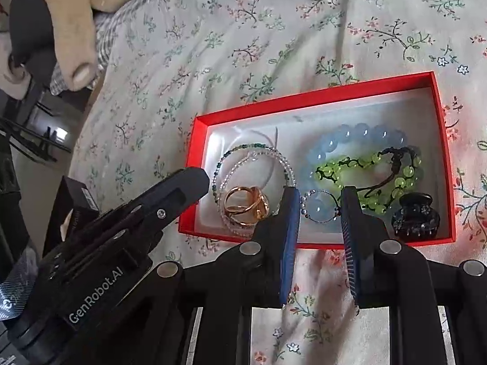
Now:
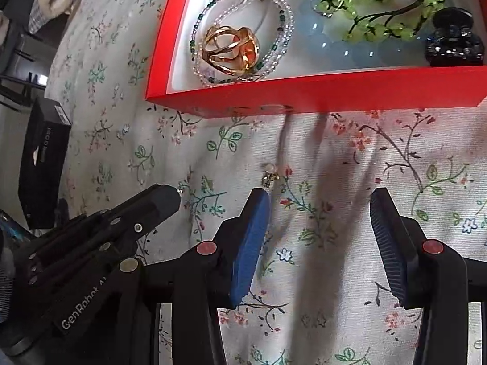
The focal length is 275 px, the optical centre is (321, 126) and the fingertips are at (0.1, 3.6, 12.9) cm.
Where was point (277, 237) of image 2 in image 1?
[287, 334]
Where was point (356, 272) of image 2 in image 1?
[347, 362]
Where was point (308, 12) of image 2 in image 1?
[306, 179]
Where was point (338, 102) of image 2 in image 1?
[332, 246]
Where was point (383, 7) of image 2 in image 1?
[366, 175]
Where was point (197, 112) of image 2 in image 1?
[220, 240]
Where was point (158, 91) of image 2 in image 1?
[189, 225]
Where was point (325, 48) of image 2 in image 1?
[319, 212]
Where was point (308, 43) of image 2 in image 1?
[306, 206]
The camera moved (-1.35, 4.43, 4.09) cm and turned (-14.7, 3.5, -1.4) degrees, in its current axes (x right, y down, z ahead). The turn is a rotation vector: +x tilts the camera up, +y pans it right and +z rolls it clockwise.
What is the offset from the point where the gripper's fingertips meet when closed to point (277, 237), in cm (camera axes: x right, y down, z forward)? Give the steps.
Match in image 1: (287, 334)
Lens distortion: too large to triangulate
Depth ≈ 15.4 cm
Right of the camera ≈ -2.7 cm
Down from the camera ≈ 6.7 cm
Offset = (right, down, depth) - fingertips = (-2.7, 6.7, 15.4) - (0.1, 3.6, 12.9) = (-2.8, 3.1, 2.5) cm
Would the fingertips close on that exact spot? no
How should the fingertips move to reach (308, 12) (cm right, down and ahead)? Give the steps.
Match in image 1: (306, 179)
Lens distortion: too large to triangulate
Depth ≈ 12.7 cm
Right of the camera ≈ -0.6 cm
Down from the camera ≈ -5.6 cm
Offset = (right, down, depth) - fingertips = (-0.6, -5.6, 12.7) - (0.1, 3.6, 12.9) = (-0.7, -9.2, -0.2) cm
Would the fingertips close on that exact spot? no
